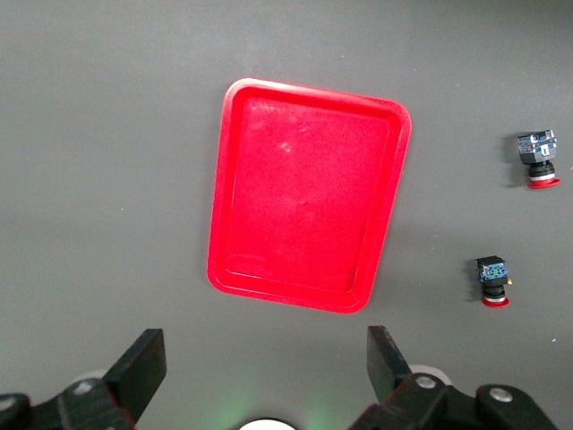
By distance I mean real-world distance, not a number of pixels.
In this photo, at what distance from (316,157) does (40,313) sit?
577mm

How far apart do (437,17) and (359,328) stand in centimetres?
48.8

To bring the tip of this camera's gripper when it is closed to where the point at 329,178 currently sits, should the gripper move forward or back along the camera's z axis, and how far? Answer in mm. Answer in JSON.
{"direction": "forward", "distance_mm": 368}

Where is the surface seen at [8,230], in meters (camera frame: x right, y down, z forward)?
(-0.483, 0.020, 0.591)

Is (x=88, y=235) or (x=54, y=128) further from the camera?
(x=88, y=235)

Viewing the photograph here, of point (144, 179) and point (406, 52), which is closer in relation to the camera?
point (406, 52)

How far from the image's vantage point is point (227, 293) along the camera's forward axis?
56.6cm

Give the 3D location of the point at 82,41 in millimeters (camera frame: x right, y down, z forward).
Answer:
(-301, -258, 501)

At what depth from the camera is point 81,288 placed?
24.14 inches

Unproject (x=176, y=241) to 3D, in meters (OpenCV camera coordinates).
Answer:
(-0.187, 0.038, 0.578)

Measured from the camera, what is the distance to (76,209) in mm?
573

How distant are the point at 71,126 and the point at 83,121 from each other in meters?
0.02

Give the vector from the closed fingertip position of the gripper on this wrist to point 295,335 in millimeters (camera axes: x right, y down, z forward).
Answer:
(20, 144, 448)

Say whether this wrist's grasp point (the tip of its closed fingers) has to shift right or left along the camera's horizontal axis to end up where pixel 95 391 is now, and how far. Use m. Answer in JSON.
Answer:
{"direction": "left", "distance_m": 0.048}

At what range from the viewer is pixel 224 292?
1.856ft

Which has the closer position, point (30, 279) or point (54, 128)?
point (54, 128)

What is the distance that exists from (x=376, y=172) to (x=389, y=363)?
1.426 feet

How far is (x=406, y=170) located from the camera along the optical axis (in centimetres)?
52.2

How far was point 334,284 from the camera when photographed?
58.0cm

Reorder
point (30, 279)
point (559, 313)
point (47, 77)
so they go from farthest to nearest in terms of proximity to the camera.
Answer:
point (30, 279)
point (559, 313)
point (47, 77)

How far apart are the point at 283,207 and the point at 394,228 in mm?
179

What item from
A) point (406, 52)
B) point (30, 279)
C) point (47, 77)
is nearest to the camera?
point (406, 52)

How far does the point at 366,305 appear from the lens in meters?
0.59

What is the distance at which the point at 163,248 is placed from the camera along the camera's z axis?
583mm

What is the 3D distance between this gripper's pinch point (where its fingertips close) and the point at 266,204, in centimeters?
39.6

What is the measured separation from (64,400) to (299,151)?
458 mm

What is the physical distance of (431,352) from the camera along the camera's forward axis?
605 mm
